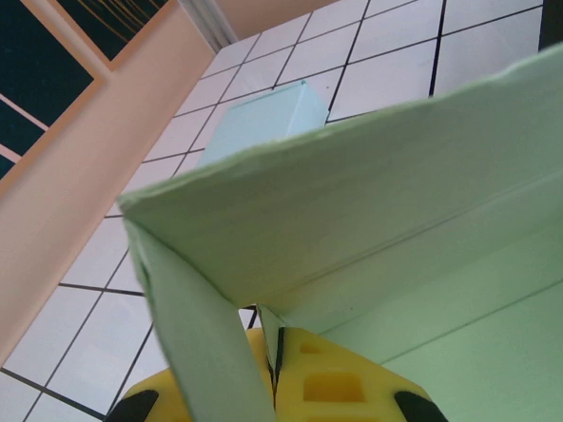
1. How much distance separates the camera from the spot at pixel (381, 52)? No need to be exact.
about 41 cm
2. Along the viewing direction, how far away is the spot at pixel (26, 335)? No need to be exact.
about 40 cm
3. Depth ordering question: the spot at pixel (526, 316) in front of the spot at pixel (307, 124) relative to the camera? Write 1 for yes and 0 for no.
1
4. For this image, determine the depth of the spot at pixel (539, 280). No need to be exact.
about 19 cm
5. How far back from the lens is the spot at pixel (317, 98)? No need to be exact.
about 37 cm
